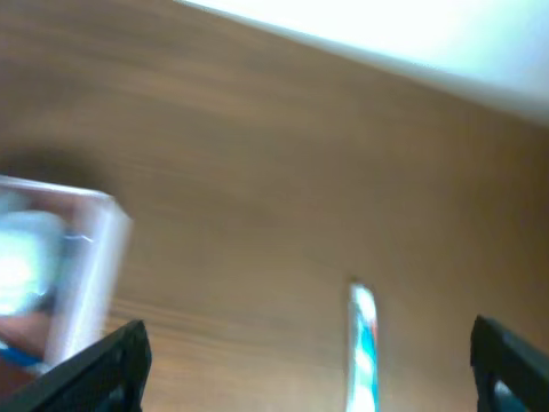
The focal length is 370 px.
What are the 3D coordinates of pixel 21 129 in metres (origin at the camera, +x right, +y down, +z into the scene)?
(-0.278, -0.084, 0.423)

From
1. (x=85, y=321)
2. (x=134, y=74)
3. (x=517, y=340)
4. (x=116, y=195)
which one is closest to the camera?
(x=517, y=340)

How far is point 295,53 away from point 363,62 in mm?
97

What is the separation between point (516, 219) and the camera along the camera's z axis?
0.487m

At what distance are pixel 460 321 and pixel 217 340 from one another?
28.9 cm

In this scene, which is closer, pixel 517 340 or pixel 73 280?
pixel 517 340

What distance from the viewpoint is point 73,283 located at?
38.3 centimetres

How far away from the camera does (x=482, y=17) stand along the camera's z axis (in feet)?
1.417

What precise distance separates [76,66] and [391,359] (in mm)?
503

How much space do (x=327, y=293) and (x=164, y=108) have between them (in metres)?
0.294

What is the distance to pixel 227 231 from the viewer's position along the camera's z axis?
42.6 centimetres

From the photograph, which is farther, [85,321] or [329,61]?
[329,61]

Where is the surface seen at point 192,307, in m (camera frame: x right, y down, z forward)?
(-0.086, 0.107, 0.400)

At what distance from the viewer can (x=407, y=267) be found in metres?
0.446

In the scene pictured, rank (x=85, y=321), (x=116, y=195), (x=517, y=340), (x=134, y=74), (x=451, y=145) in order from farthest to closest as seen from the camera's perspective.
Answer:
(x=451, y=145) > (x=134, y=74) > (x=116, y=195) > (x=85, y=321) > (x=517, y=340)

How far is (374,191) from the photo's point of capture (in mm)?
466

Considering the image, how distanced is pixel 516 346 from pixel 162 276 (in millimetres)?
374

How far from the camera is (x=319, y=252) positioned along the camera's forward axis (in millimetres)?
435

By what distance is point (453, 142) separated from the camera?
0.504 m

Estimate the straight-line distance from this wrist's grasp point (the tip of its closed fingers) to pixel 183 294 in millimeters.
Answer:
329

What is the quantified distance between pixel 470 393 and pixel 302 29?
510 mm

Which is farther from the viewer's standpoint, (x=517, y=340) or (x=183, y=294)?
(x=183, y=294)

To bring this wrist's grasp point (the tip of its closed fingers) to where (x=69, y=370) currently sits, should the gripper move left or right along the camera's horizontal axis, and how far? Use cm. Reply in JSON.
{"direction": "left", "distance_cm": 4.4}

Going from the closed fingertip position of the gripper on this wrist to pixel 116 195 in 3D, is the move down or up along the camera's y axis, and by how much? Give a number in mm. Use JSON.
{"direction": "up", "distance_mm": 47}

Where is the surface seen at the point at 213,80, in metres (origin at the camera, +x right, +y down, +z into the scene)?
(-0.076, -0.159, 0.474)

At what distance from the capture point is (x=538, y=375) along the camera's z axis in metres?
0.064

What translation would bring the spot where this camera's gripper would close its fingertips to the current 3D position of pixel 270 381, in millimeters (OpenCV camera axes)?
(-9, 150, 296)
